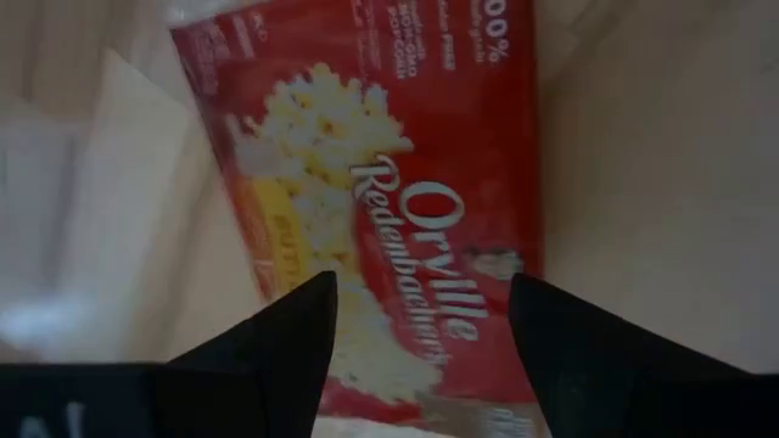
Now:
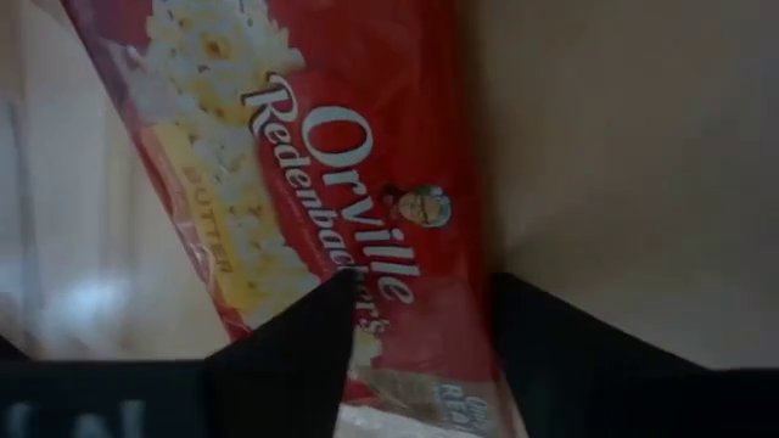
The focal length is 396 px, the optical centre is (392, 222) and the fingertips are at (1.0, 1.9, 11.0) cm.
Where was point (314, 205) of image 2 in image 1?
[399, 255]
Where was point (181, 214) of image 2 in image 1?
[263, 254]
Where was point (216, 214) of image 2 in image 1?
[299, 256]
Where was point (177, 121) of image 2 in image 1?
[279, 178]
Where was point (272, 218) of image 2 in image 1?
[355, 264]
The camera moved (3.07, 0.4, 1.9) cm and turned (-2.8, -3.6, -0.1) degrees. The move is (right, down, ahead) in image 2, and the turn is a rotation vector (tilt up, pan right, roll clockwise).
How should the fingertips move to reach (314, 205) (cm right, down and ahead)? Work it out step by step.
Match in image 1: (399, 255)
Lens distortion: small
With the camera's turn undone = (399, 255) rotated by (2.8, 3.6, 0.1) degrees = (424, 236)
Shift in x = 424 - 314 = 110 px
Pixels from centre = 424 - 392 = 32 px
Depth = (focal length · move right - pixels from centre · move ahead) / shift = (396 · 3.07 - 32 · 1.9) / 110 = (1215.72 - 60.8) / 110 = 1154.92 / 110 = 10.5 cm
Right of the camera = (x - centre x) · depth / focal length = (314 - 392) · 10.5 / 396 = -2.1 cm
Down from the camera = (y - centre y) · depth / focal length = (205 - 222) · 10.5 / 396 = -0.5 cm
Offset = (right, down, depth) - fingertips = (-2.1, -0.5, 10.5) - (1.0, 1.9, 11.0) = (-3.1, -2.4, -0.5) cm
Between the fingers? no
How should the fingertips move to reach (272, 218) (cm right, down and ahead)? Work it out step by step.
Match in image 1: (355, 264)
Lens distortion: small
With the camera's turn undone = (355, 264) rotated by (2.8, 3.6, 0.1) degrees = (380, 244)
Shift in x = 380 - 272 = 108 px
Pixels from centre = 380 - 392 = -12 px
Depth = (focal length · move right - pixels from centre · move ahead) / shift = (396 · 3.07 - (-12) · 1.9) / 108 = (1215.72 - (-22.8)) / 108 = 1238.52 / 108 = 11.5 cm
Right of the camera = (x - centre x) · depth / focal length = (272 - 392) · 11.5 / 396 = -3.5 cm
Down from the camera = (y - centre y) · depth / focal length = (218 - 222) · 11.5 / 396 = -0.1 cm
Offset = (right, down, depth) - fingertips = (-3.5, -0.1, 11.5) - (1.0, 1.9, 11.0) = (-4.5, -2.0, 0.5) cm
Between the fingers? maybe
